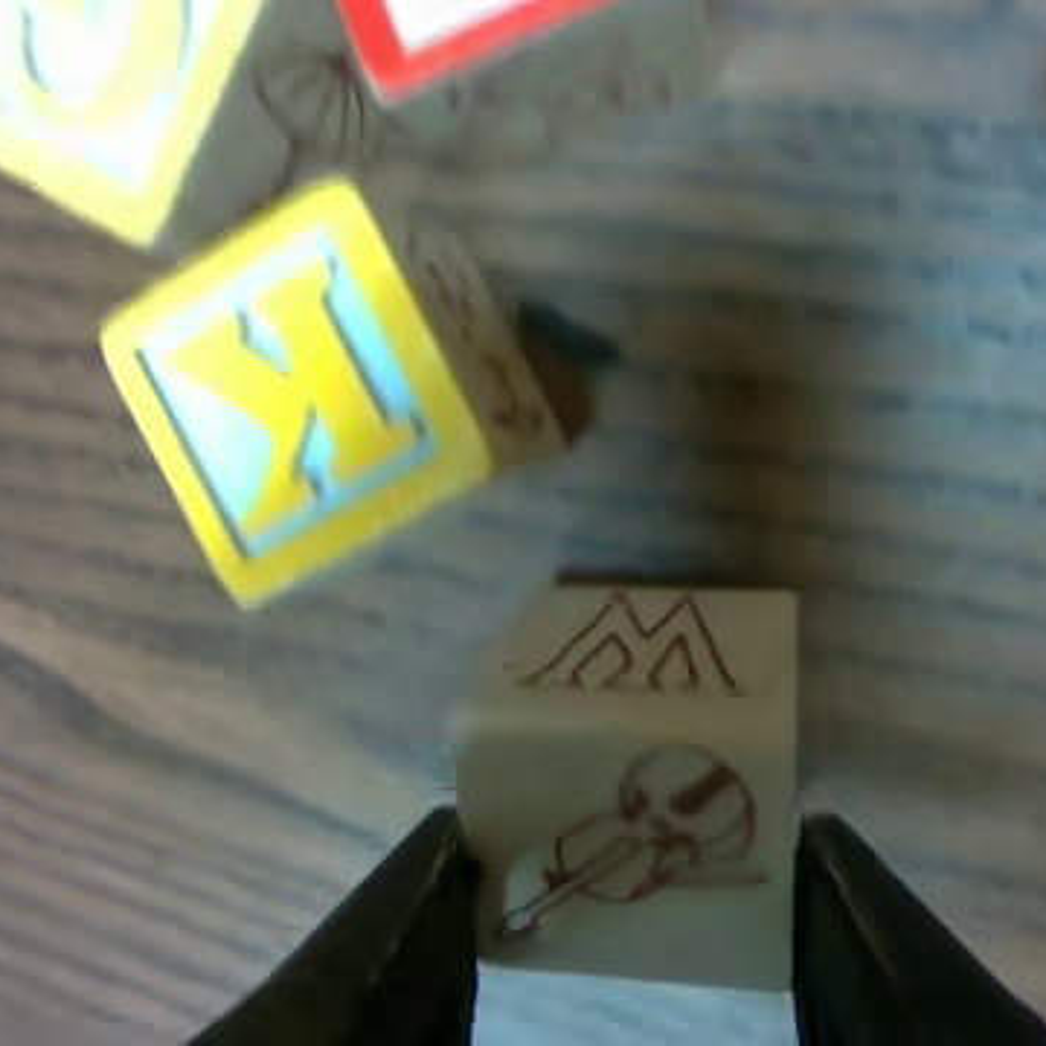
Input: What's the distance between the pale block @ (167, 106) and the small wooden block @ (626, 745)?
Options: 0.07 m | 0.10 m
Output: 0.07 m
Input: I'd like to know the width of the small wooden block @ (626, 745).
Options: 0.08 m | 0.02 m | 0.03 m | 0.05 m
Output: 0.03 m
